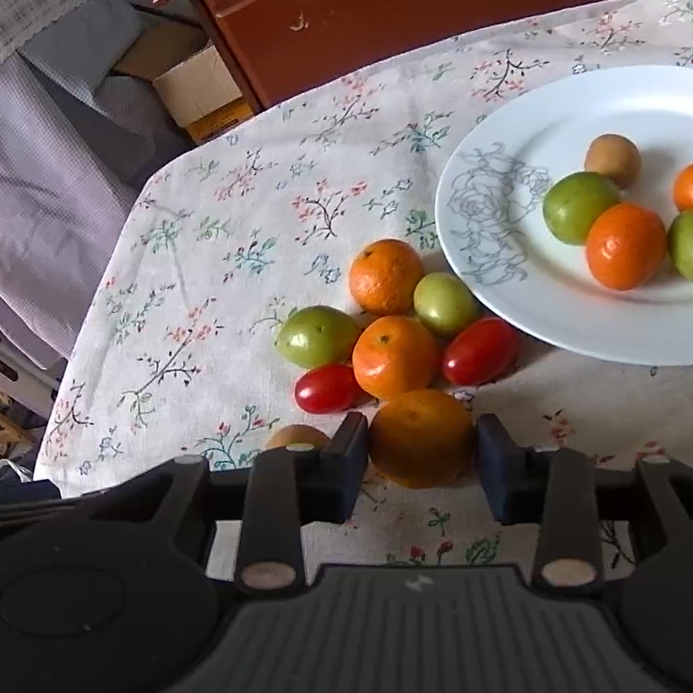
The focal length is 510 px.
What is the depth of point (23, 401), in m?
0.66
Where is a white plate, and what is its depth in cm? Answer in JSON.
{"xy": [650, 113], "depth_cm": 24.7}
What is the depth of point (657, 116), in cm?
24.5
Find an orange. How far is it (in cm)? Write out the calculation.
Location: (420, 437)
Endpoints: (416, 390), (428, 488)
Apparent size = √((428 − 416)² + (488 − 390)²) = 99 px
Actual size ≈ 2.8 cm
Distance = focal length × actual size ÷ apparent size = 510 × 2.8 ÷ 99 = 14.4 cm
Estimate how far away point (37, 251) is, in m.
0.49
